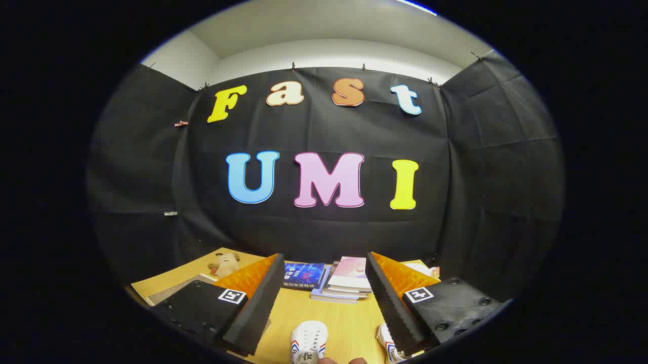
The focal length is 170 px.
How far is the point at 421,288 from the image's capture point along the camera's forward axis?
64 mm

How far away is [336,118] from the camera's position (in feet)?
2.80

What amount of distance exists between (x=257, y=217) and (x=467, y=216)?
1.23m

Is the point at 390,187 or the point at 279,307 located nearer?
the point at 279,307

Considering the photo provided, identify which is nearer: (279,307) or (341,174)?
(279,307)

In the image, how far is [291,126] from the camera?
0.85 m

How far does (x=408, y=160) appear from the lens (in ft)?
2.80

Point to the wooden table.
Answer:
[349,323]

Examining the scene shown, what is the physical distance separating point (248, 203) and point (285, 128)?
0.53 meters

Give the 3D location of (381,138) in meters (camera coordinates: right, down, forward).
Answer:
(0.297, -0.322, 0.854)

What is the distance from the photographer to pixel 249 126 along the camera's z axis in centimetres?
85.1

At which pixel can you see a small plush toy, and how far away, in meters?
[225,263], 0.563 meters

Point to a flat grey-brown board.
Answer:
(169,290)

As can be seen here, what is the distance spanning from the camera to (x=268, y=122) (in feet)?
2.79

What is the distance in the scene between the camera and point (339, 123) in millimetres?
852

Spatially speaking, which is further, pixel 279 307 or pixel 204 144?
pixel 204 144

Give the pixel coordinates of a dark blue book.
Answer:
(302, 275)

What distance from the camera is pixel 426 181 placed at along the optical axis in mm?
851

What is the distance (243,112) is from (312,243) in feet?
3.28

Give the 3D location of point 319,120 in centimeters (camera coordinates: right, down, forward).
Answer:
(-4.7, -43.2, 84.7)

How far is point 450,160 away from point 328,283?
1053mm
